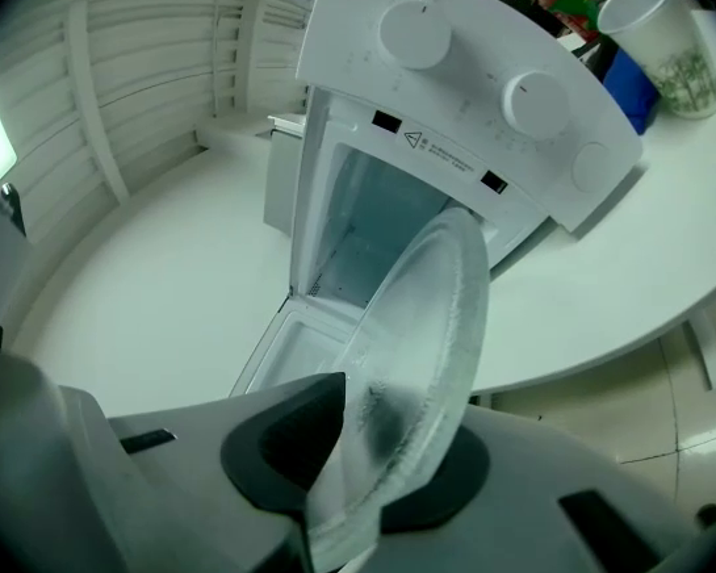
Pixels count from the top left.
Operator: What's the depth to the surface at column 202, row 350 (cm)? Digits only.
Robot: 67.6
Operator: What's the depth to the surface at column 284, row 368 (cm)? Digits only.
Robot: 31.3
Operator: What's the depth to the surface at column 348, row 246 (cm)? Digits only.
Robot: 49.8
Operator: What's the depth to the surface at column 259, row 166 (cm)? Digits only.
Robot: 136.1
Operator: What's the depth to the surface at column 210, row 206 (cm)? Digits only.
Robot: 104.1
